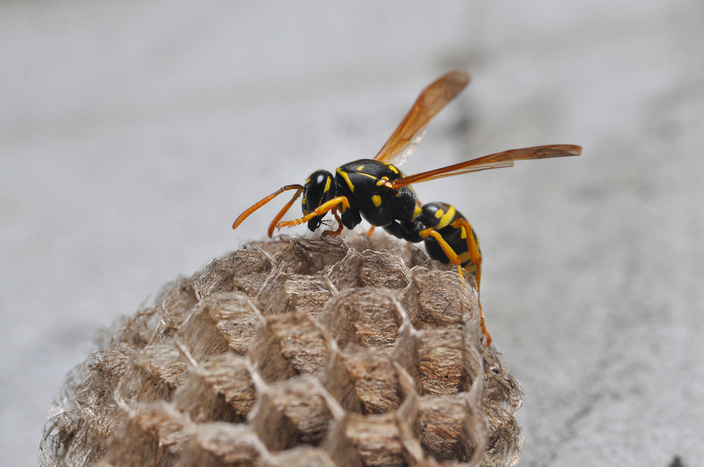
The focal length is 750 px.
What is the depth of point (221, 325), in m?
0.04
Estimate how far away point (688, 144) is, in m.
0.07
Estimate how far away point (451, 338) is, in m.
0.04
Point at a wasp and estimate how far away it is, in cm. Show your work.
Pixel: (396, 192)
Edges: (232, 225), (580, 152)
Size in pixels = sqrt((580 - 232)^2 + (225 - 152)^2) = 356 px
Physical size ≈ 2.5 cm
Distance from the camera = focal length * physical size / size in pixels = 750 * 2.5 / 356 = 5.3 cm
